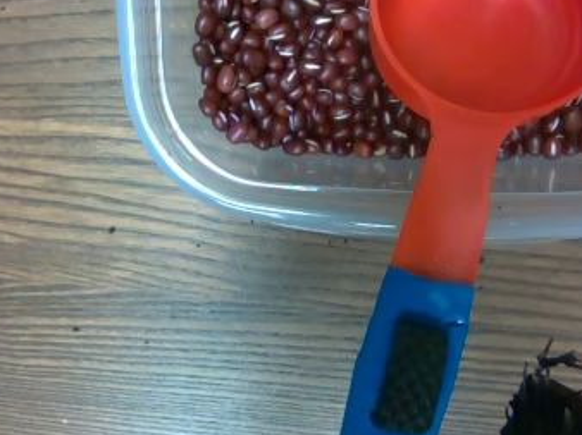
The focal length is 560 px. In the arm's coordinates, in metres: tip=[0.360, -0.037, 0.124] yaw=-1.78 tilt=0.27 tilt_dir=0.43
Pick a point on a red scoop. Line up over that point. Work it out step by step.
Red scoop: at (498, 9)
Going straight down, the gripper lands at: (300, 217)
Offset right in the image ≈ 0.057 m
Offset up in the image ≈ 0.073 m
Image right, in the arm's axes = (cos(yaw), sin(yaw)) = (cos(-1.78), sin(-1.78)) = (-0.208, -0.978)
Image up, in the arm's axes = (-sin(yaw), cos(yaw)) = (0.978, -0.208)
Move = offset right × image right + offset up × image up = 0.057 × (-0.208, -0.978) + 0.073 × (0.978, -0.208) = (0.060, -0.071) m
New position = tip + move = (0.360, -0.037) + (0.060, -0.071) = (0.420, -0.108) m
Length of the move = √(0.060² + (-0.071)²) = 0.093 m
Lined up already (within 0.02 m)? 0.093 ≥ 0.02, so no
